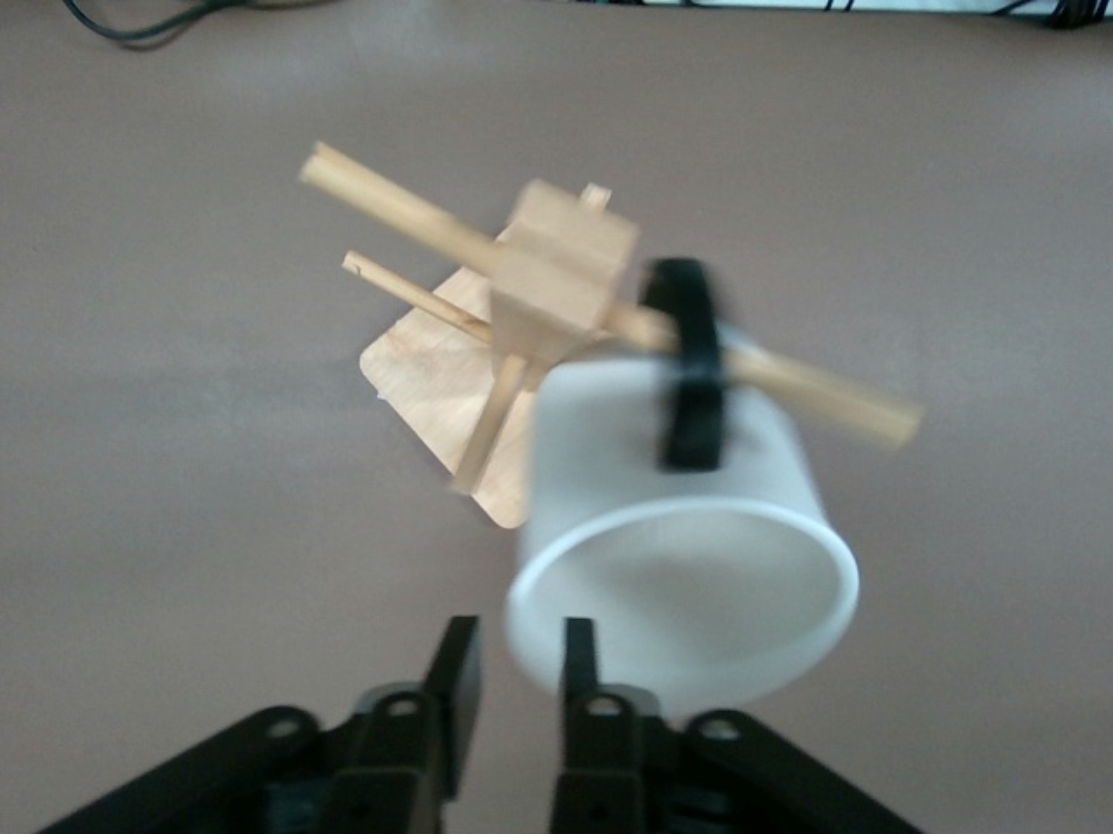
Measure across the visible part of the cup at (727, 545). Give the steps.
Real size ≈ 8.8 cm
Edges: (530, 518), (855, 564)
Size in pixels = √((855 - 530)² + (564 - 518)²) = 328 px
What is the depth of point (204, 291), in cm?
45.9
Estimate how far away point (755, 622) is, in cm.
20.7
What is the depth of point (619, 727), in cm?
11.3
